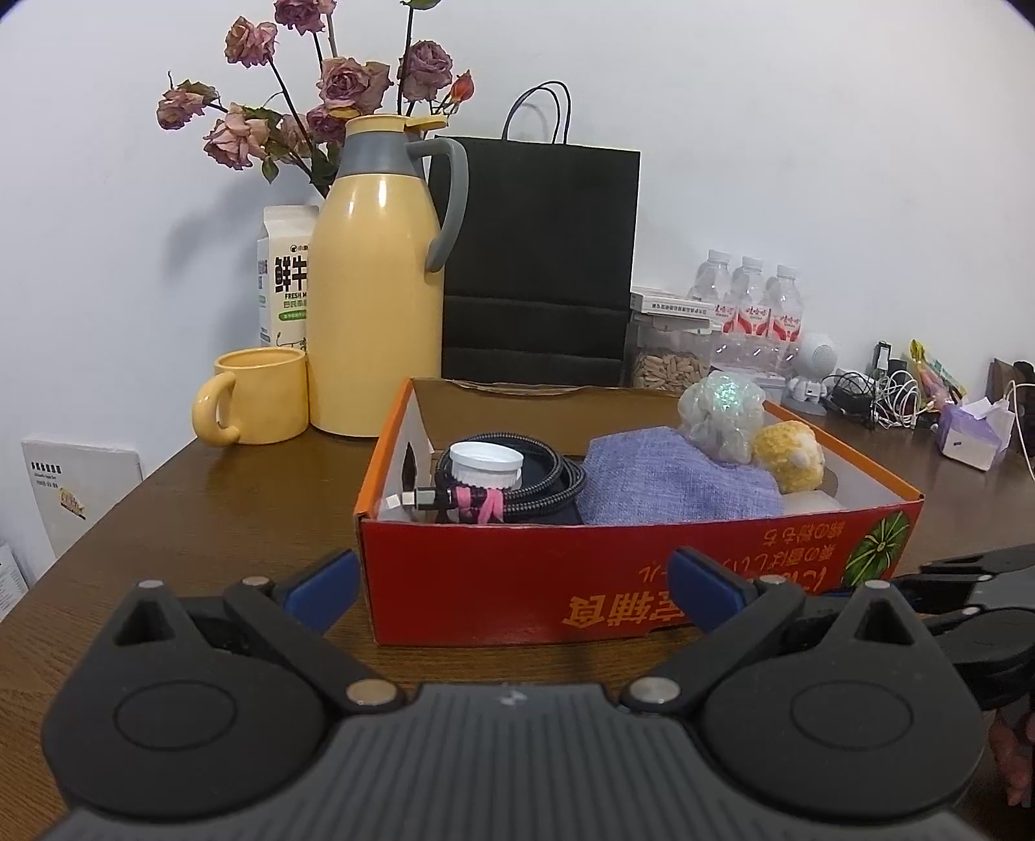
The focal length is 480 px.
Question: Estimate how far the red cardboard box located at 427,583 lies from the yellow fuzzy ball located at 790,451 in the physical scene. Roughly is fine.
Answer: Approx. 24 centimeters.

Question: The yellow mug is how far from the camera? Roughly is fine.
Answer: Approx. 40 centimeters.

